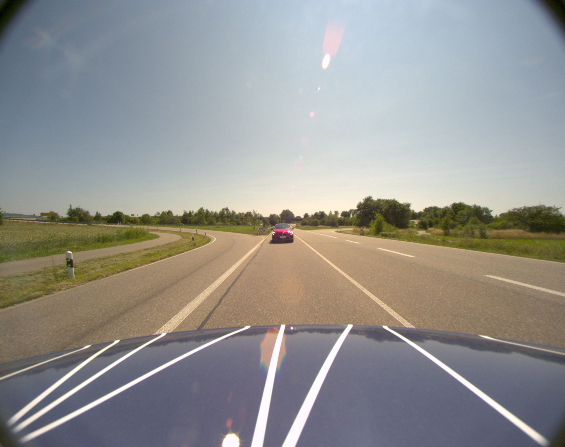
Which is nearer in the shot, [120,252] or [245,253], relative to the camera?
[245,253]

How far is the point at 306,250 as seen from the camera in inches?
473

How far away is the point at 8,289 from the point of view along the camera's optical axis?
601cm

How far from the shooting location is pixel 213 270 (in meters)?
7.60

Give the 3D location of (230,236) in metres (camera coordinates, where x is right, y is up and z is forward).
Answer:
(-7.64, -1.57, 28.77)

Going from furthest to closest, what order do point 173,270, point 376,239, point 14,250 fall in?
1. point 376,239
2. point 14,250
3. point 173,270

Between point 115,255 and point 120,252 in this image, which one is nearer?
point 115,255

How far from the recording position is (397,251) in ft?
34.9

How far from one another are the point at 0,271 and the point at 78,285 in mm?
5420

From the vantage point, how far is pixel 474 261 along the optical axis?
7680mm

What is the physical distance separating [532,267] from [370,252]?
5.42 metres

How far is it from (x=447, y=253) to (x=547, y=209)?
53.8 meters

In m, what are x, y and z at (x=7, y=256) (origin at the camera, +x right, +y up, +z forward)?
(-14.46, -1.61, 10.39)

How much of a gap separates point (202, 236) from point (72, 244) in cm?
1626

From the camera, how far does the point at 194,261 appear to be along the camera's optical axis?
9.64 m

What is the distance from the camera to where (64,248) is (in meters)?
13.4

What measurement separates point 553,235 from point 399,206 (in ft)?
72.1

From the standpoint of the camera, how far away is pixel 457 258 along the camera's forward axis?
27.3 feet

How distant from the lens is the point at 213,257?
10.6 metres

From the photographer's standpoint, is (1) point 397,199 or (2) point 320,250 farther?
(1) point 397,199

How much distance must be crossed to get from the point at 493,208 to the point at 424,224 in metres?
19.9

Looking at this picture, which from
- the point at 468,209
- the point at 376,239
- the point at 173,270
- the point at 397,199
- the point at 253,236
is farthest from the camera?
the point at 468,209

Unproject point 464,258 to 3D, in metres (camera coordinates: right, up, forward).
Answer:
(7.64, -1.37, 8.38)
